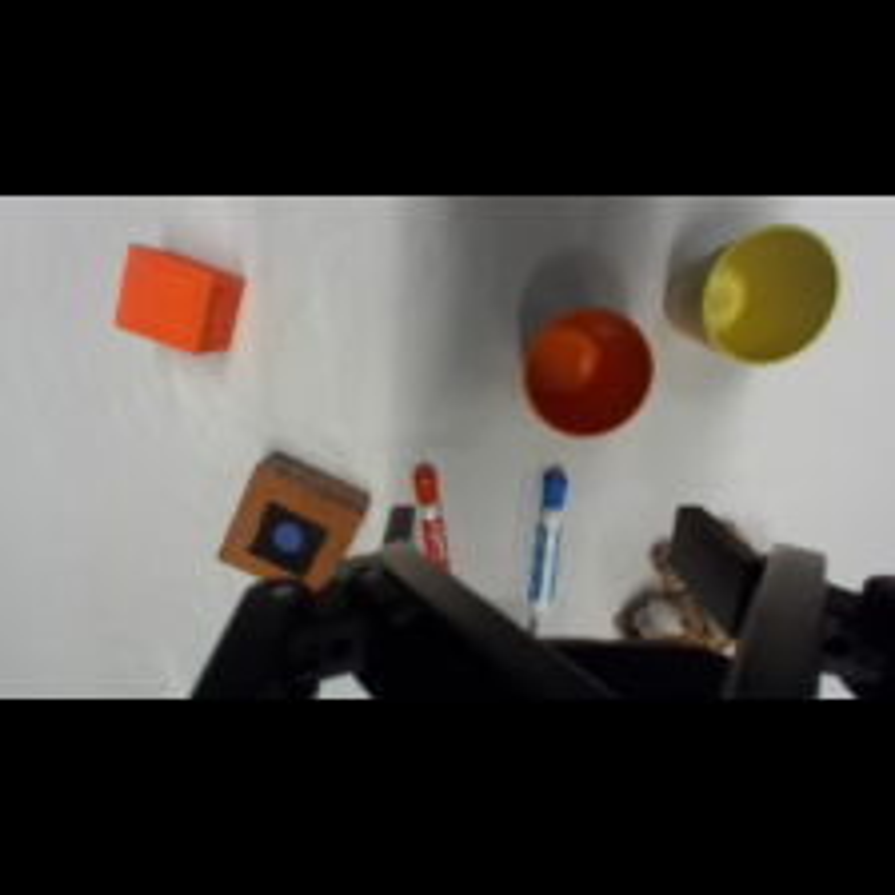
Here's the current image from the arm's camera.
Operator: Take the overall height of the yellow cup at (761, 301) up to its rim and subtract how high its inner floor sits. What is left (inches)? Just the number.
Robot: 3.1
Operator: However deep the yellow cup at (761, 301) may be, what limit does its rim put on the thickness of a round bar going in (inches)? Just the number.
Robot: 3.1
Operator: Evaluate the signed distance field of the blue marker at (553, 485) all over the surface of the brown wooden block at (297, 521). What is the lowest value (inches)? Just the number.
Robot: 5.3
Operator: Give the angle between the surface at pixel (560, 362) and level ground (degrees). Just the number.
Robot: 1
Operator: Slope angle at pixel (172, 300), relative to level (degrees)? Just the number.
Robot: 0
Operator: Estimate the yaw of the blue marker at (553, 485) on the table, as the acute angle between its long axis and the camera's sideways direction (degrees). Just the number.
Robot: 87
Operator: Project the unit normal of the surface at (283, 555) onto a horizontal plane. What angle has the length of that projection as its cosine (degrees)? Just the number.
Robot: 89
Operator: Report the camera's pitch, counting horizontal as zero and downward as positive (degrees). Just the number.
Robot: 76
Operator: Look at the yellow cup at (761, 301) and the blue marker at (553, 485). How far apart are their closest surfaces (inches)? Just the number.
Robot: 5.0
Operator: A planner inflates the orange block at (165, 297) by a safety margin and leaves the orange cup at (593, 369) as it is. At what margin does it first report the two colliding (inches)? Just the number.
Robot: 8.3
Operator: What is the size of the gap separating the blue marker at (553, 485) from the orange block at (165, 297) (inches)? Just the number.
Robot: 10.3
